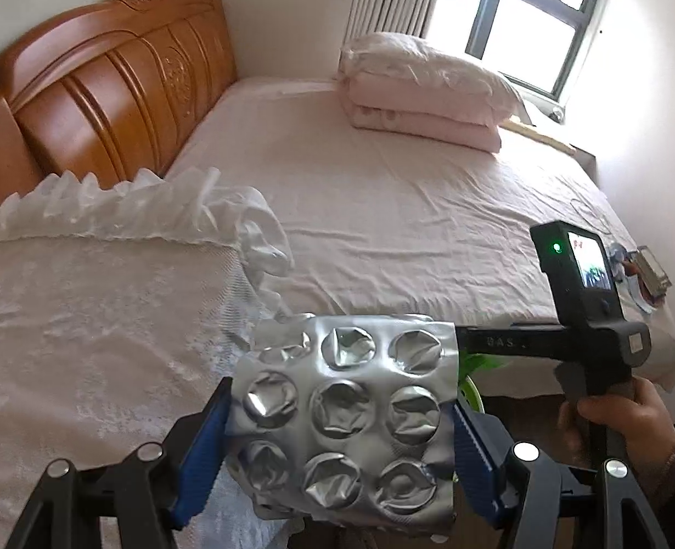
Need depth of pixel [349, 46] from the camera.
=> Approximately 106.4 cm
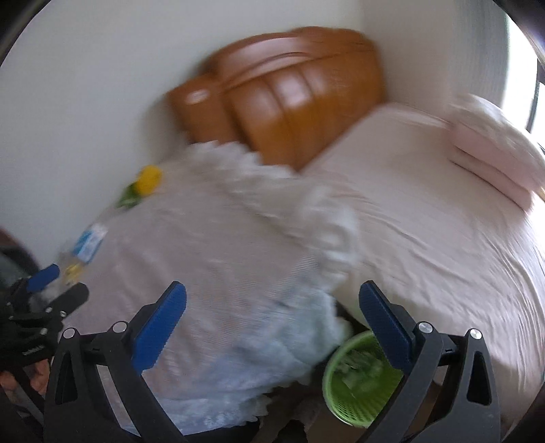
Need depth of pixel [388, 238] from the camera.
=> Approximately 59.3 cm
